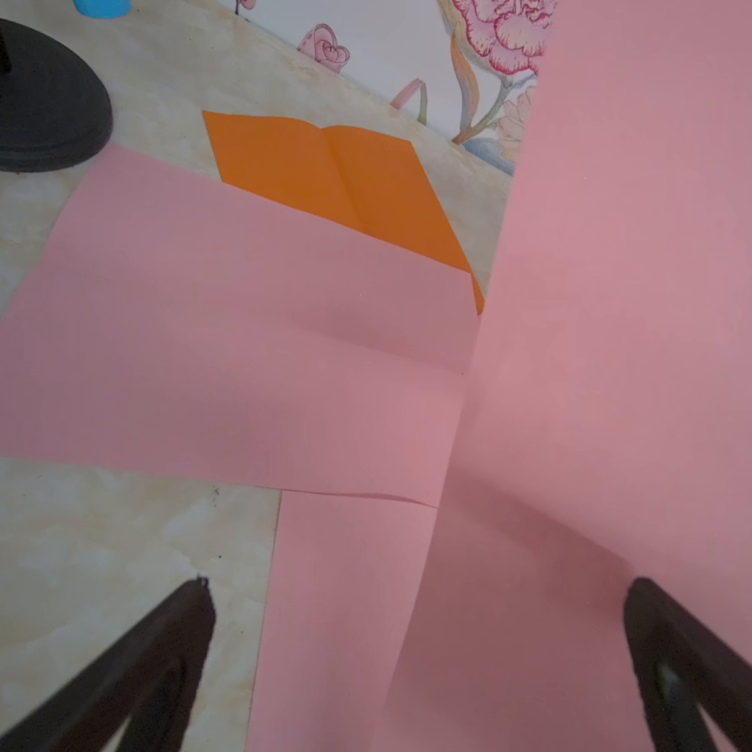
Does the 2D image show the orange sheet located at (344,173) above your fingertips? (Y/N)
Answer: Y.
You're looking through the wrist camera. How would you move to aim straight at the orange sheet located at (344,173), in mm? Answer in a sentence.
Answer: You'd go 69 mm to the left and 61 mm up.
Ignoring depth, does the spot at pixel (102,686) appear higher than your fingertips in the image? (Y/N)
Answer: N.
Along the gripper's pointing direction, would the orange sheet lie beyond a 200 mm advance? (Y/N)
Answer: Y
